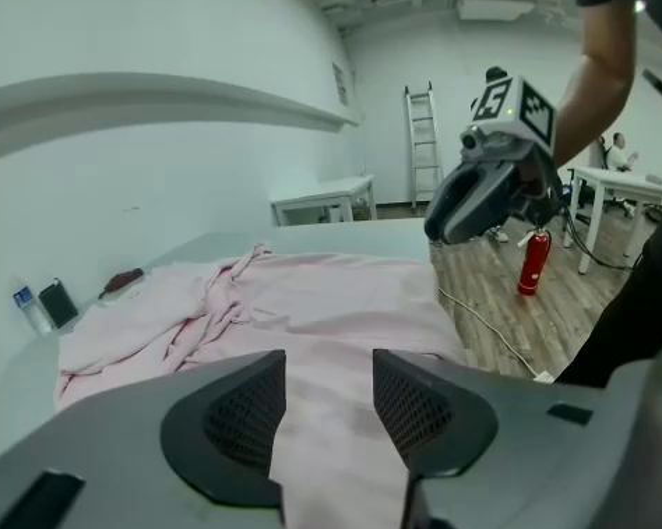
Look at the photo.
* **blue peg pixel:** Not visible
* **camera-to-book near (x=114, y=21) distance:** Not found
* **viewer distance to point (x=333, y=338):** 9 in
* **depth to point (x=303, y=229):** 27 in
